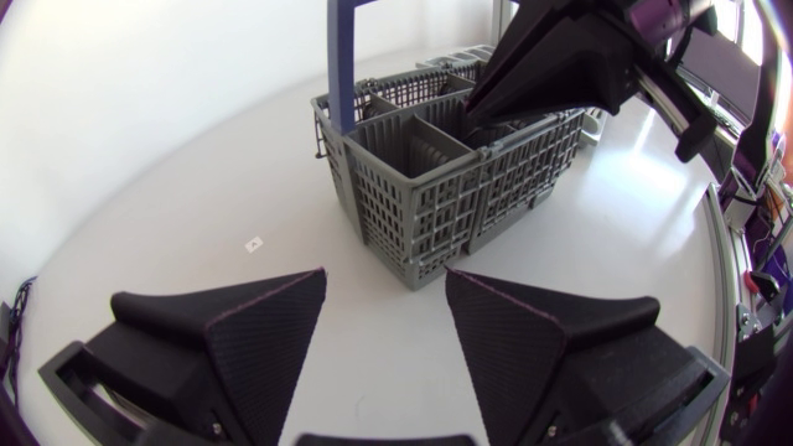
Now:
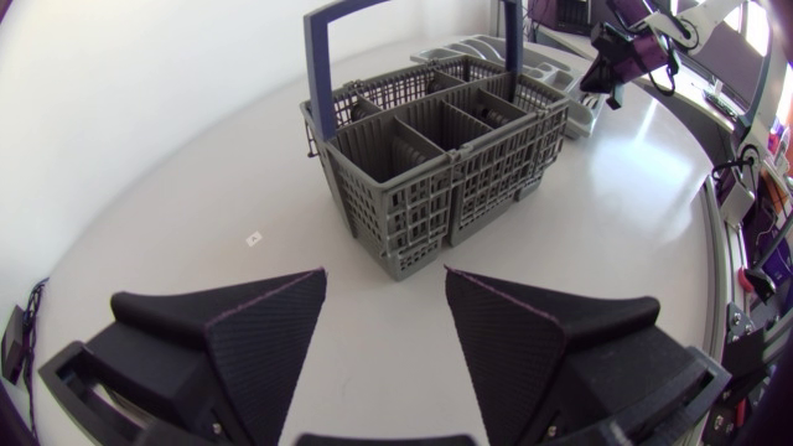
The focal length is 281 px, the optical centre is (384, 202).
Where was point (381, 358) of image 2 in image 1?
[396, 373]
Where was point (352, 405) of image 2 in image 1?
[366, 424]
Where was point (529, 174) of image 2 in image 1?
[547, 179]
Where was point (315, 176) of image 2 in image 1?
[320, 180]
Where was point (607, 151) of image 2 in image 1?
[613, 161]
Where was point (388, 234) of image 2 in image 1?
[413, 238]
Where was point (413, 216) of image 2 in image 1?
[437, 218]
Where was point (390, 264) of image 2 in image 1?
[408, 272]
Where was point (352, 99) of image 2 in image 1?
[365, 98]
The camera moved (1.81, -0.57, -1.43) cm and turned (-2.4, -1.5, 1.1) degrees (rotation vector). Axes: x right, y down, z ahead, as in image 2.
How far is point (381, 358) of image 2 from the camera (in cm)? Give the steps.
Match in image 1: (396, 373)
Lens distortion: too large to triangulate
Depth ≈ 19.4 cm
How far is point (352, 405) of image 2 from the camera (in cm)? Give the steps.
Match in image 1: (366, 424)
Lens distortion: too large to triangulate
Depth ≈ 16.9 cm
